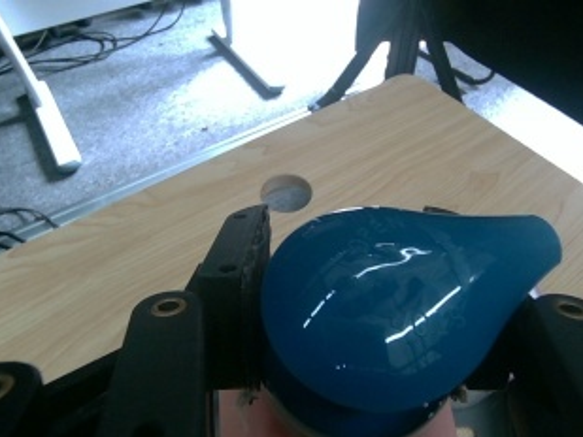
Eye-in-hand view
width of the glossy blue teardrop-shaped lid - 5cm
